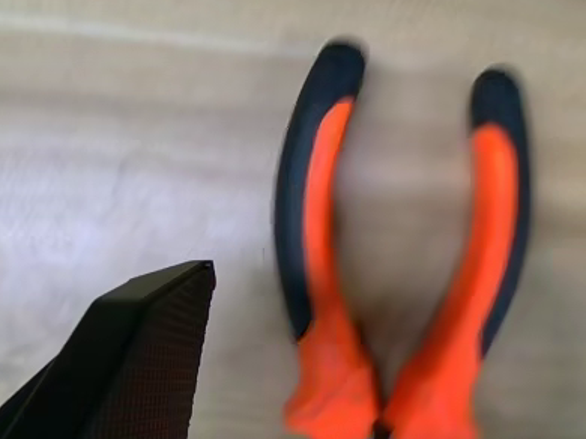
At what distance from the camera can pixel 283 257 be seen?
141mm

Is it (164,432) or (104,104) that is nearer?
(164,432)

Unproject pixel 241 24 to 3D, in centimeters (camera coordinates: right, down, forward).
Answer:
(-1.3, -5.1, 15.9)

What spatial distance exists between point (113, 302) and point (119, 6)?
0.11 m

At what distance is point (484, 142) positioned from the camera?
0.14 meters

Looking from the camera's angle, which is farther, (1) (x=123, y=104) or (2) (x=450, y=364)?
(1) (x=123, y=104)

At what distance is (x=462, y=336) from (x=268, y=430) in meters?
0.05

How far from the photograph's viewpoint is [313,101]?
0.14 m

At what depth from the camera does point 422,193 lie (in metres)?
0.15

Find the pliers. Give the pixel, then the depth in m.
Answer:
(434, 393), 0.127 m

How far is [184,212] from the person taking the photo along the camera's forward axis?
0.15 m

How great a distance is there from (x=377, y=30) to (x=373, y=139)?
30mm

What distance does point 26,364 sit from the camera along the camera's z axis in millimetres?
150

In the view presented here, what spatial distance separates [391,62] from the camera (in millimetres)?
158

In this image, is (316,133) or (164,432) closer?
(164,432)

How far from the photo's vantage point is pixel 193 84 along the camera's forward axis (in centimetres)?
15.7

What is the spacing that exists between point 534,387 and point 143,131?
4.68 inches

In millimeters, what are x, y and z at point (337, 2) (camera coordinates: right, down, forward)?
(12, -59, 160)
